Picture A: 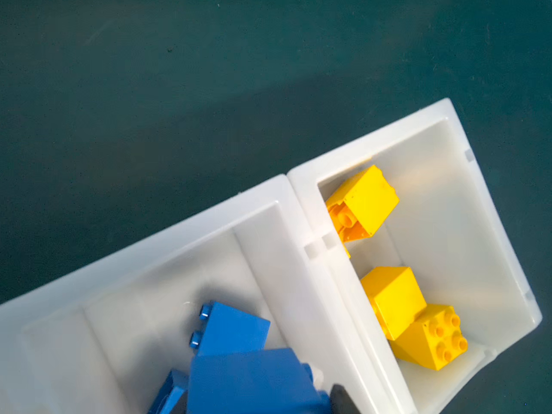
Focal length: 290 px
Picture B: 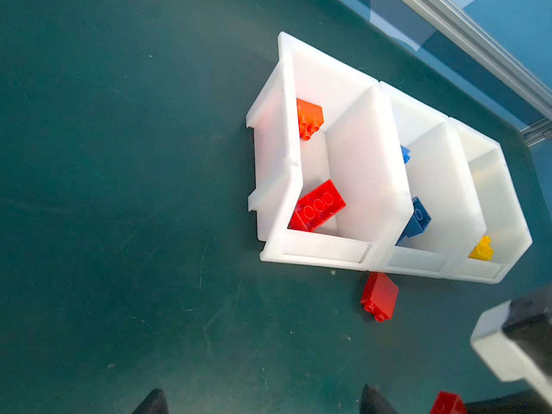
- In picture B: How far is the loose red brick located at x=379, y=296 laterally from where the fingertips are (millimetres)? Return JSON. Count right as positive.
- {"right_mm": 121}
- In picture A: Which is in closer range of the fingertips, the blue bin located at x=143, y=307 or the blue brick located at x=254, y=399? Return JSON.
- {"answer": "blue brick"}
